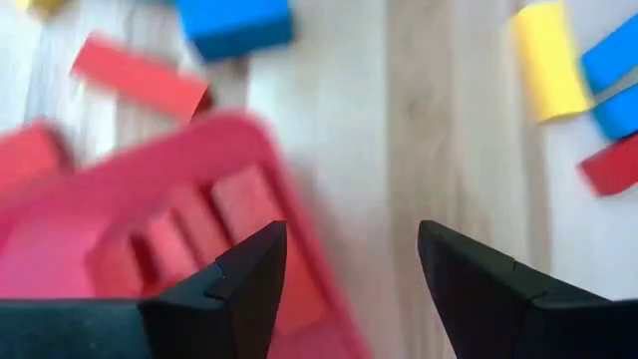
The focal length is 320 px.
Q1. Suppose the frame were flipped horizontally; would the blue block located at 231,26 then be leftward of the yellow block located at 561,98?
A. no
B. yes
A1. A

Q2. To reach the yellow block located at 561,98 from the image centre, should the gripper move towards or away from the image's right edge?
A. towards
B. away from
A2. A

